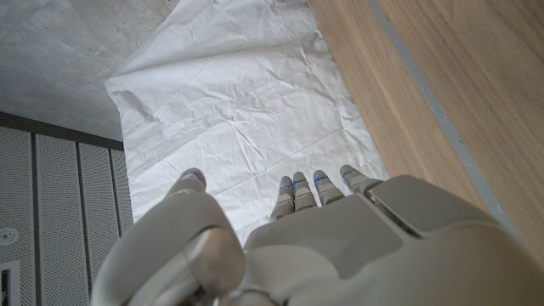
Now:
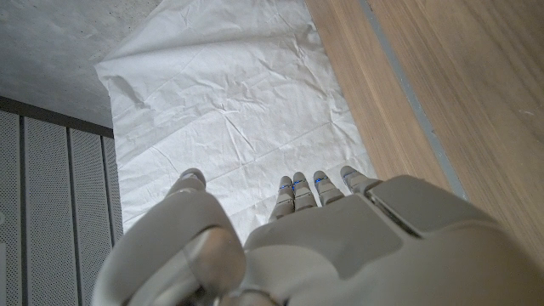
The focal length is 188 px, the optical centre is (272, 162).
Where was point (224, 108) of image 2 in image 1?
[234, 119]
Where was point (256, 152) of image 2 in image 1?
[267, 162]
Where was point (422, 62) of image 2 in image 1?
[447, 72]
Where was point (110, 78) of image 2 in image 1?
[119, 93]
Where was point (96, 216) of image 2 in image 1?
[106, 228]
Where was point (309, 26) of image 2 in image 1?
[316, 34]
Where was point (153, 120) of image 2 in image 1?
[162, 133]
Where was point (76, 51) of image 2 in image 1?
[85, 68]
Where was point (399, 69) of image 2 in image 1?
[419, 78]
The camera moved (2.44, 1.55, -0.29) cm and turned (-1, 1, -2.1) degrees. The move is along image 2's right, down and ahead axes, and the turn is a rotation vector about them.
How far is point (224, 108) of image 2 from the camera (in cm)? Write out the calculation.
In image 1: (234, 119)
Lens distortion: small
With the camera's turn undone = (234, 119) rotated by (1, -1, 2.1) degrees = (232, 114)
Shift in x = 232 - 224 = 8 px, too small to triangulate
Estimated depth ~ 61.4 cm
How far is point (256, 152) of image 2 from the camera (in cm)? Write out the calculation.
In image 1: (267, 162)
Lens distortion: small
With the camera's turn undone = (267, 162) rotated by (1, -1, 2.1) degrees = (264, 158)
Shift in x = 264 - 256 = 8 px, too small to triangulate
Estimated depth ~ 57.8 cm
